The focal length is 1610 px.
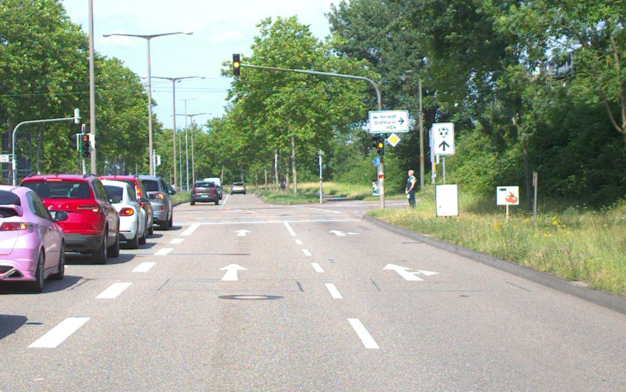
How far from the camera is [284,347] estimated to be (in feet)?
47.8

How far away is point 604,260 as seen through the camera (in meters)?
21.3

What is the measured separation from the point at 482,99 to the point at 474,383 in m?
35.3

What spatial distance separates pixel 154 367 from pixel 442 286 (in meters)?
10.4

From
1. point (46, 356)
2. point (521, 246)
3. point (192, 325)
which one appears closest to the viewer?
point (46, 356)

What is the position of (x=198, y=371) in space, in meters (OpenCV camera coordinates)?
(-0.90, 1.37, 12.63)

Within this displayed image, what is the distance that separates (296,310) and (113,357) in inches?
200

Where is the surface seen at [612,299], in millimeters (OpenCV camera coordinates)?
(3606, 1230, 19459)

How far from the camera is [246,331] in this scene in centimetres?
1611

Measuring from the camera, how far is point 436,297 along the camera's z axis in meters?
20.8

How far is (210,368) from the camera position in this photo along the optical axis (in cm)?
1296

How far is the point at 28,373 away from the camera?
40.6 feet

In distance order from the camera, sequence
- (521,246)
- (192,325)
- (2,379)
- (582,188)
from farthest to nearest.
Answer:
1. (582,188)
2. (521,246)
3. (192,325)
4. (2,379)

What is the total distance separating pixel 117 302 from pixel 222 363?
6447 mm

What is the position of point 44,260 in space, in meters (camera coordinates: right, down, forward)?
(-3.48, 0.83, 20.79)

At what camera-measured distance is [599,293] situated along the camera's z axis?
66.6ft

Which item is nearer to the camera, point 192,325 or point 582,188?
point 192,325

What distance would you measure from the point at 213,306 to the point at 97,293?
2.57 metres

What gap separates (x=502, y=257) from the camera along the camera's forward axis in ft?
94.9

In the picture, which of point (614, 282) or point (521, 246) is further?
point (521, 246)

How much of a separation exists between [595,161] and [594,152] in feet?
7.79

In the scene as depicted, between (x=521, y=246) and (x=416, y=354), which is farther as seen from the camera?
(x=521, y=246)

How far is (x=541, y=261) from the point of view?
2595 cm
